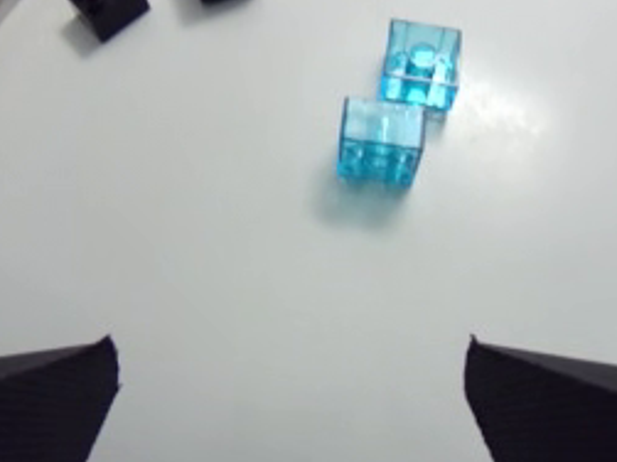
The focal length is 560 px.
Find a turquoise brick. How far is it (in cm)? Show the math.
Position in the image: (379, 148)
Edges: (341, 138), (421, 149)
Span in the image = √((421 − 341)² + (149 − 138)²) = 81 px
True span ≈ 3.0 cm
Depth = focal length × true span / span in the image = 560 × 3.0 / 81 = 20.7 cm
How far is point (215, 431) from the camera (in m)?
0.197
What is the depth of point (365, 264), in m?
0.216
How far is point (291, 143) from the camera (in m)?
0.237
